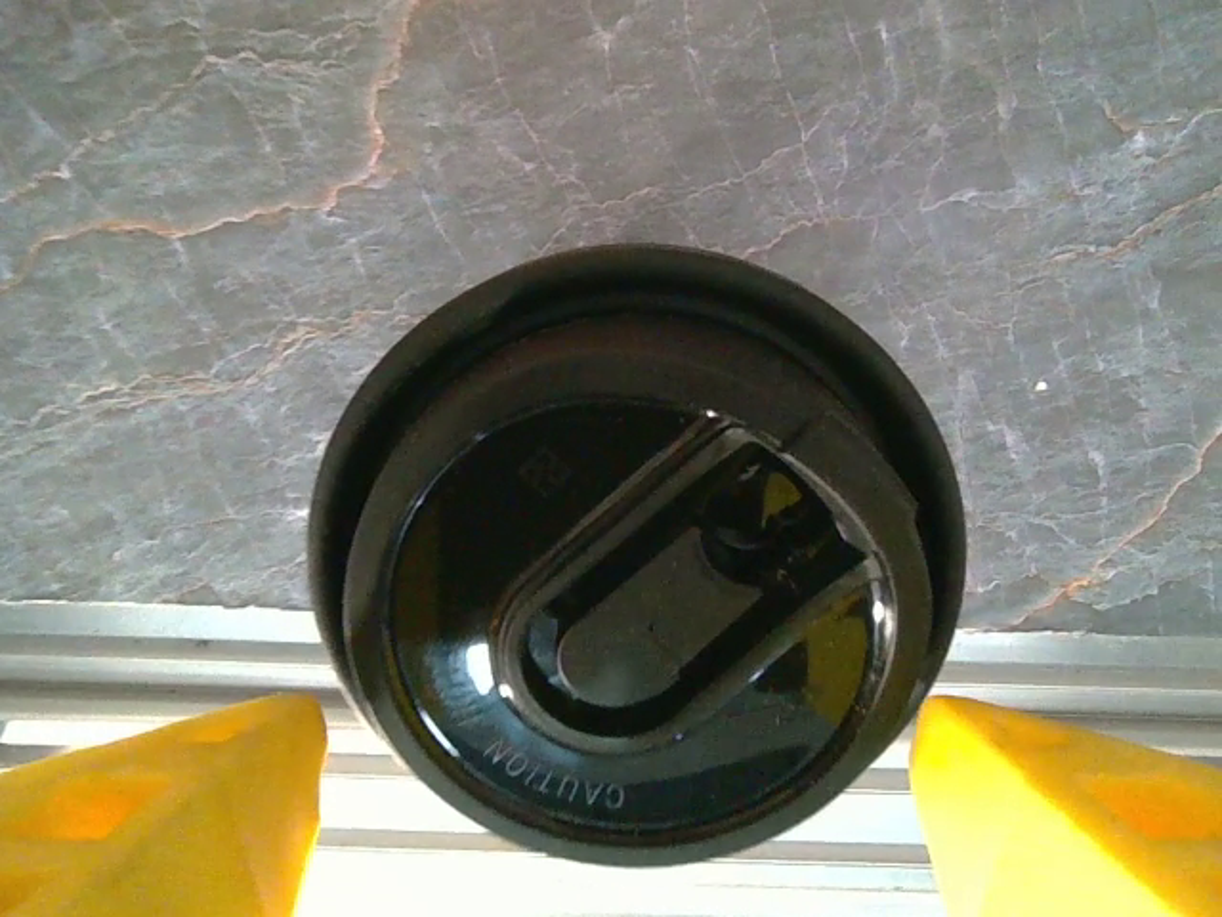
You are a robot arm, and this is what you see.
Edge to edge, the black lid spans 7.9 cm.
The black lid appears at a camera distance of 8.2 cm.
